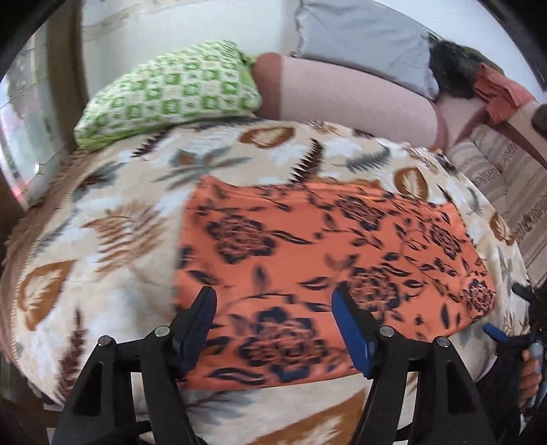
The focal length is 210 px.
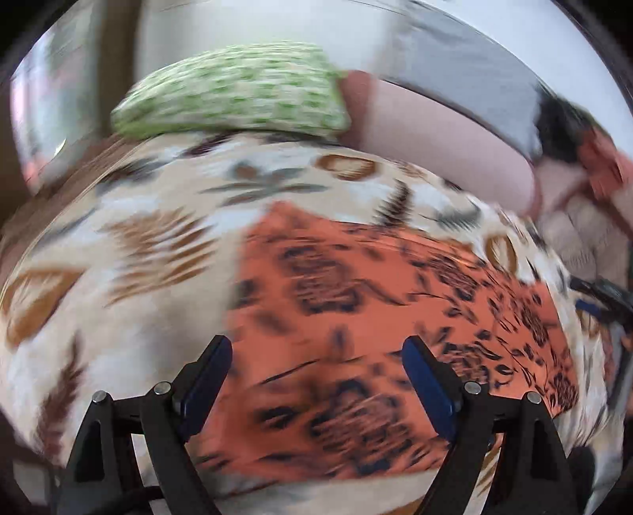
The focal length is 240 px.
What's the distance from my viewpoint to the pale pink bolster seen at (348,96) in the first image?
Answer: Roughly 52.9 centimeters
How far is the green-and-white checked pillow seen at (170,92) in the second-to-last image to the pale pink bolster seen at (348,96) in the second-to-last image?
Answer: Roughly 51.9 centimeters
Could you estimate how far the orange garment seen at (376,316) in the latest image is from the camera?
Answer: Roughly 19.6 centimeters
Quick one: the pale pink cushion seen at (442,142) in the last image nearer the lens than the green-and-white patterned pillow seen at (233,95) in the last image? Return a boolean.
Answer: False
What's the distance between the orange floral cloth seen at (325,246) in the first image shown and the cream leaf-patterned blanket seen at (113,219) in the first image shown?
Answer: Roughly 30.9 centimeters
